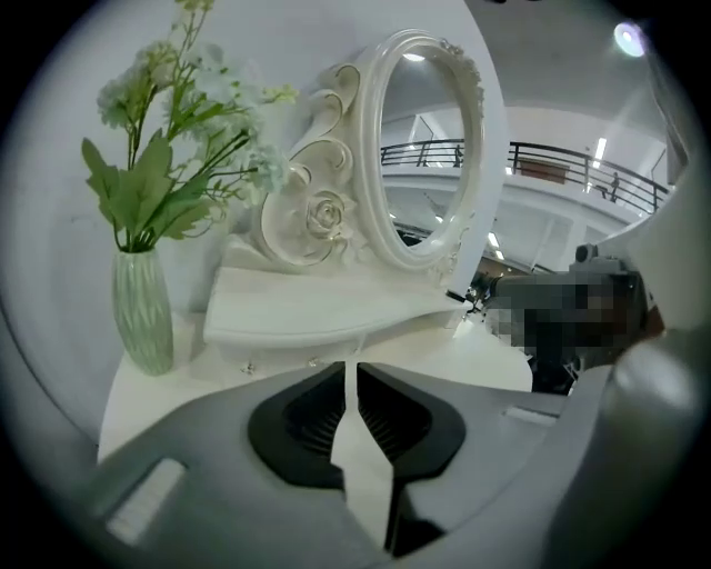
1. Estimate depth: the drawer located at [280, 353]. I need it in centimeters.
14.0
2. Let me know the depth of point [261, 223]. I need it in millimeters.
186
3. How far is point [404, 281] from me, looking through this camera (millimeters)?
430
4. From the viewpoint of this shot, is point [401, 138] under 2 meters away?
no
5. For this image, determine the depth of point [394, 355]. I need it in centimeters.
30.4
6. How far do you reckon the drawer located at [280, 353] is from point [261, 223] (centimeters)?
15.4
